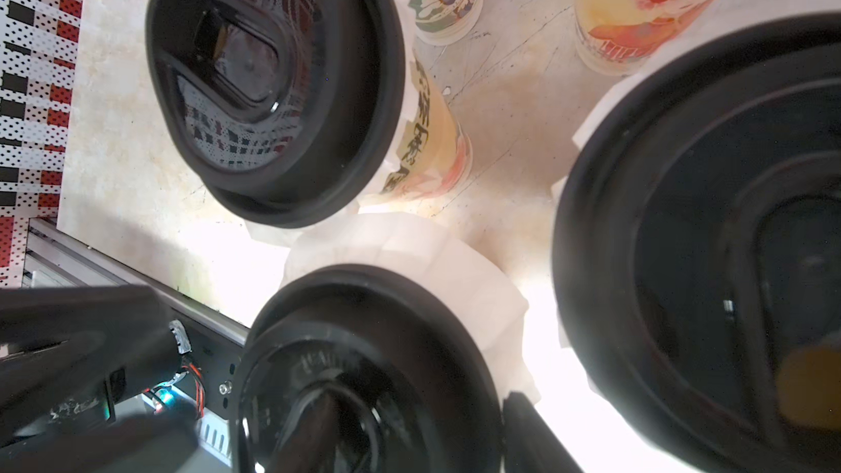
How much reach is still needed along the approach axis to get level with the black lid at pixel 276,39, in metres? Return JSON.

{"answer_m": 0.047}

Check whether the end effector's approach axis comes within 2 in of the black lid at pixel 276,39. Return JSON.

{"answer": false}

